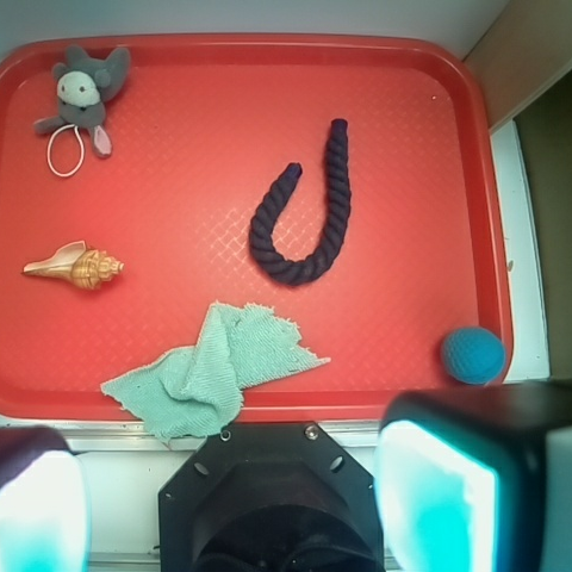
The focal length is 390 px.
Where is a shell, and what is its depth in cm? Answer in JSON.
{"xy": [75, 266], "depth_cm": 25.6}
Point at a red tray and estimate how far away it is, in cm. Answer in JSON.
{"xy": [230, 73], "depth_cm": 30.2}
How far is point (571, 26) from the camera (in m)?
0.200
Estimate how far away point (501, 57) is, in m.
0.268
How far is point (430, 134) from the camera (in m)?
0.298
